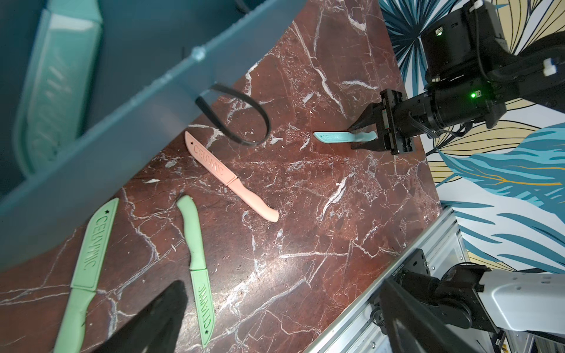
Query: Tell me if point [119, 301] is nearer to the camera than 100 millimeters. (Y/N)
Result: N.
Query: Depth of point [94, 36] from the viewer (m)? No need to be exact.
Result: Roughly 0.10 meters.
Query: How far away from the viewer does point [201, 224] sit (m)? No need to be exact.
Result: Roughly 0.26 meters.
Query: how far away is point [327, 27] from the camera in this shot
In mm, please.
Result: Roughly 431 millimeters.
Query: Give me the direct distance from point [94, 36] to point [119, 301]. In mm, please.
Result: Roughly 233 millimeters.
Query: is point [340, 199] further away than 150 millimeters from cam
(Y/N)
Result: Y.
